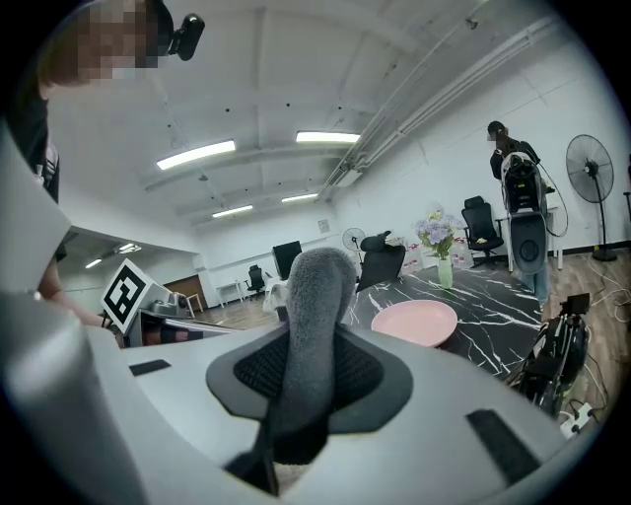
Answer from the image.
Prompt: Check whether the grey cloth at (318, 287) lies at a greater depth than the point at (310, 122). Return a boolean.
Response: False

Prompt: The point at (321, 204) or the point at (385, 156), farther from camera?
Response: It would be the point at (321, 204).

Prompt: I'd like the distance from the camera to the point at (257, 132). Round it.
Response: It's 2.4 meters away.

